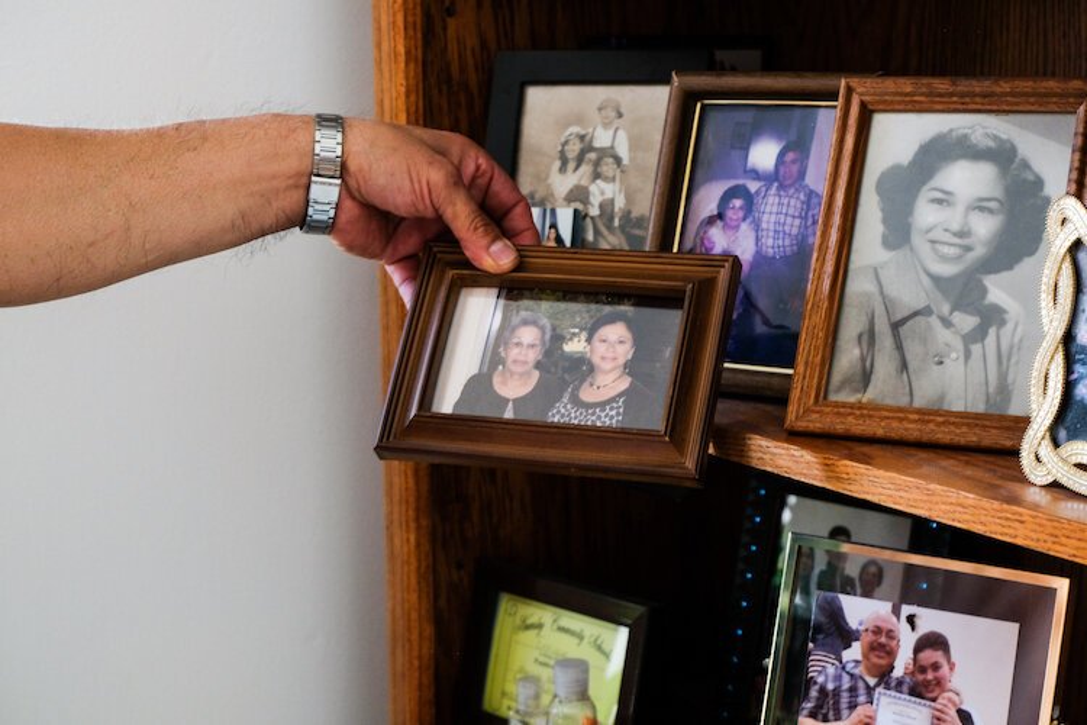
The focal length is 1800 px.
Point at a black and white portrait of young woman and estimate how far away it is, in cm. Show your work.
Position in the image: (950, 261)
Opposite edges: (909, 406), (987, 116)
Apparent size = √((987 - 909)² + (406 - 116)²) = 300 px
Real size ≈ 17.0 cm
Distance = focal length × real size / apparent size = 1800 × 17.0 / 300 = 102.0 cm
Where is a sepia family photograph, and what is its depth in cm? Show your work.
Position in the image: (590, 161)
Opposite edges: (589, 247), (592, 86)
Apparent size = √((592 - 589)² + (247 - 86)²) = 161 px
Real size ≈ 11.4 cm
Distance = focal length × real size / apparent size = 1800 × 11.4 / 161 = 127.5 cm
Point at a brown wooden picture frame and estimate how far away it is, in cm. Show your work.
Position in the image: (547, 438)
Opposite edges: (390, 389), (721, 348)
Apparent size = √((721 - 390)² + (389 - 348)²) = 334 px
Real size ≈ 19.6 cm
Distance = focal length × real size / apparent size = 1800 × 19.6 / 334 = 105.6 cm
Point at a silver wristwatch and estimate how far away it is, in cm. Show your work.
Position in the image: (325, 173)
Opposite edges: (318, 232), (331, 113)
Apparent size = √((331 - 318)² + (232 - 113)²) = 120 px
Real size ≈ 7.8 cm
Distance = focal length × real size / apparent size = 1800 × 7.8 / 120 = 117.0 cm
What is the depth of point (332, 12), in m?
1.393
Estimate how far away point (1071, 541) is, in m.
0.868
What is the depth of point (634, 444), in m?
1.025
